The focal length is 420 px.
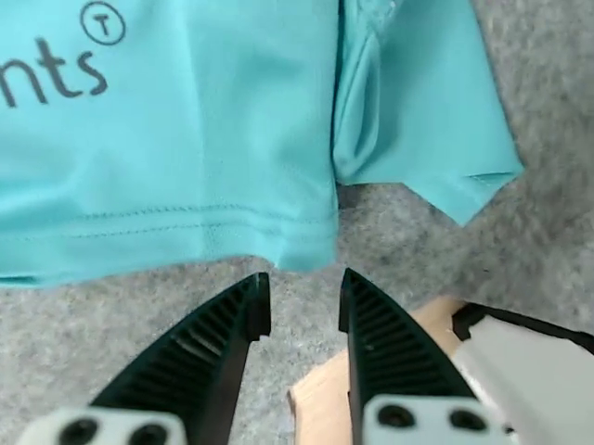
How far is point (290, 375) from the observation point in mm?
171

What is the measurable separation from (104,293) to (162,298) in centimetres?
2.2

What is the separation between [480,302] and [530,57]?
9.1 centimetres

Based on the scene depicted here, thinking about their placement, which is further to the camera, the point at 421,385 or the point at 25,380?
the point at 25,380

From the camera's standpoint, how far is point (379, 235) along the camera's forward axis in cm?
15.9

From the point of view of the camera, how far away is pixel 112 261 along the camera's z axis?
0.149m

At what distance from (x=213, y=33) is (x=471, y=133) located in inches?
3.60

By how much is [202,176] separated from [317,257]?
0.159ft

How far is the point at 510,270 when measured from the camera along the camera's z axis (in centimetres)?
16.5

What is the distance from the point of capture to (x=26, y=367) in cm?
16.7

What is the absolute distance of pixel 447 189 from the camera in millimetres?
152

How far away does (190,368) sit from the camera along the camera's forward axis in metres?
0.091

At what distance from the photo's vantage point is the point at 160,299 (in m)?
0.161

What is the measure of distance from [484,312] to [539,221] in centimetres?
4.0

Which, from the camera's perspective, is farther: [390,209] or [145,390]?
[390,209]

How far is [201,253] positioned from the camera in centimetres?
15.1

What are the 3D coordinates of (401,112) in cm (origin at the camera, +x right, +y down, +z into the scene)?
(4.0, -3.6, 14.6)

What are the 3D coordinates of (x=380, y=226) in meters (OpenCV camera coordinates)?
(0.036, 0.004, 0.158)

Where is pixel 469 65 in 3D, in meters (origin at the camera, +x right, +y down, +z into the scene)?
(0.062, -0.051, 0.142)

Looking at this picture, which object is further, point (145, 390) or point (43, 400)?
point (43, 400)

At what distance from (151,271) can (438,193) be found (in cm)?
10.9
